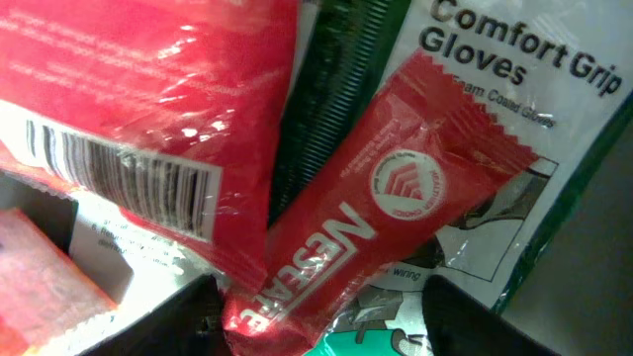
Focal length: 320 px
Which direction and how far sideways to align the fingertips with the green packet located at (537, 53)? Right by 54 mm.
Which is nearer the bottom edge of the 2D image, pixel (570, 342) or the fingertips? Pixel (570, 342).
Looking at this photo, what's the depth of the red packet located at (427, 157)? 77 mm.
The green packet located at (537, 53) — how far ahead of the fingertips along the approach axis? 13 mm.
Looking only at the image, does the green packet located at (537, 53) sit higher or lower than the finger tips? Higher.
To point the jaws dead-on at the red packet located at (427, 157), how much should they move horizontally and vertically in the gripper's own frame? Right by 27 mm; up by 43 mm.
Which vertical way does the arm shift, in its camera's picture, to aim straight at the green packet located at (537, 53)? Up.
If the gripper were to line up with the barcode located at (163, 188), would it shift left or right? Left.
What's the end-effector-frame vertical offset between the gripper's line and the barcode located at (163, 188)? Up by 42 mm.
